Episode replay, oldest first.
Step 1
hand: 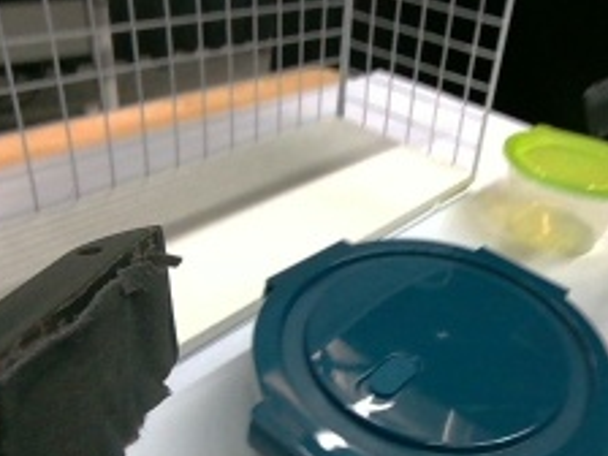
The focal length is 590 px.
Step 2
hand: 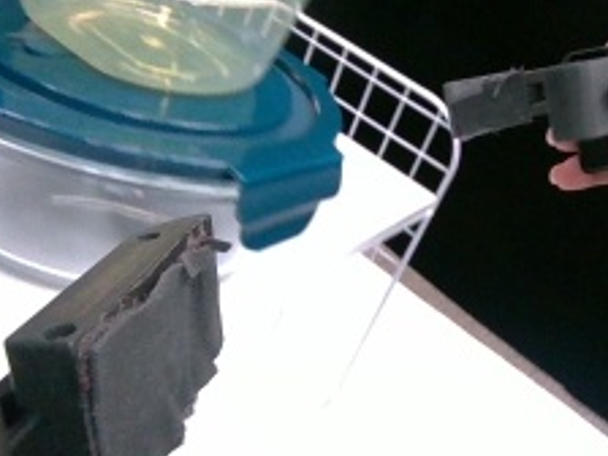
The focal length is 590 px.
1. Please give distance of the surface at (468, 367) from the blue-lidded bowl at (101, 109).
45.4 centimeters
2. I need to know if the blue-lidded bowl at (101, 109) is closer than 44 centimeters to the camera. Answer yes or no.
yes
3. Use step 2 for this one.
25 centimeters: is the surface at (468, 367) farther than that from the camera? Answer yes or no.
yes
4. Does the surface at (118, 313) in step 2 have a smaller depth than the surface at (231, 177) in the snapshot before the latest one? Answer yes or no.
yes
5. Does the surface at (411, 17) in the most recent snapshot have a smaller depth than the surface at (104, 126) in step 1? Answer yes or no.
no
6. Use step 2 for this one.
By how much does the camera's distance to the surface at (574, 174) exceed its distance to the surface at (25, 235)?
4.0 centimeters
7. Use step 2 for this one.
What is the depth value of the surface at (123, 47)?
19.5 centimeters
